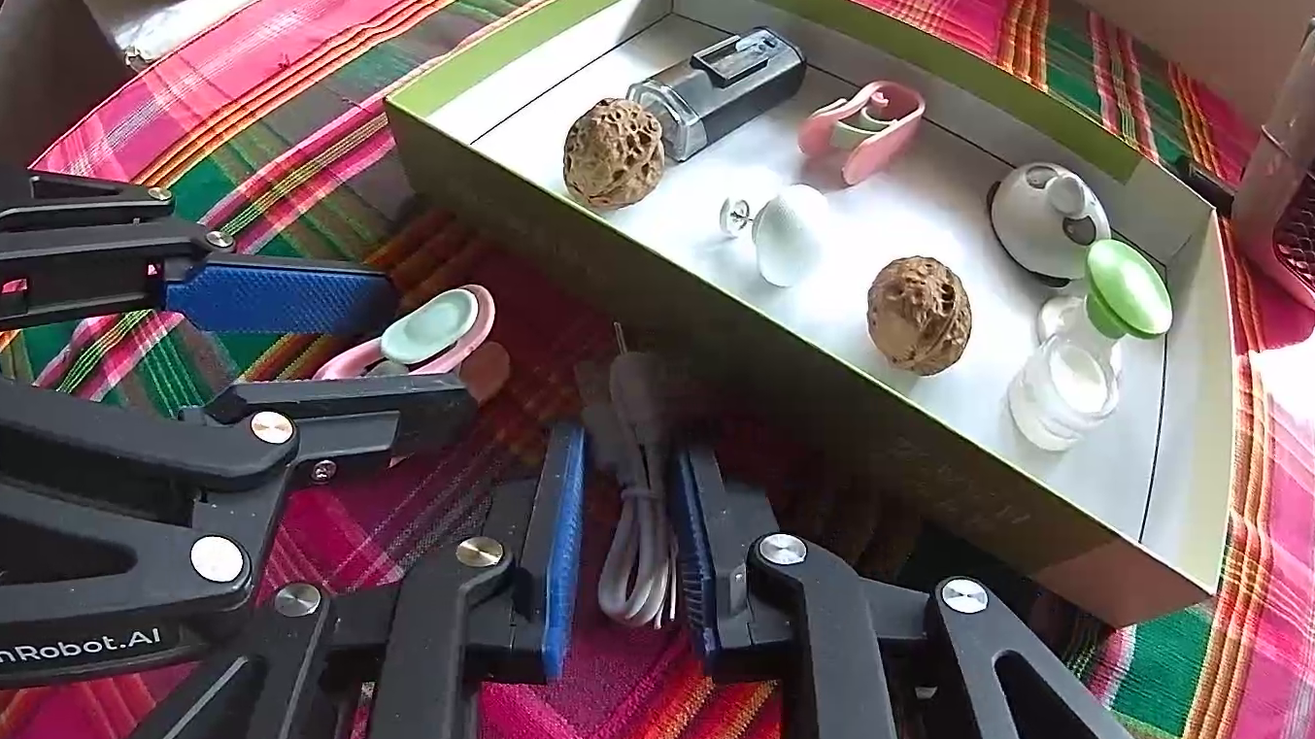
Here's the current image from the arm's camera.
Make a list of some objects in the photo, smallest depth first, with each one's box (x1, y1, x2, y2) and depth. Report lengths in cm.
small clear glass jar: [1007, 239, 1172, 452], 11.5 cm
white cable bundle: [576, 353, 677, 627], 12.2 cm
white round suction hook: [719, 185, 831, 287], 13.8 cm
pink clip: [798, 81, 925, 185], 17.9 cm

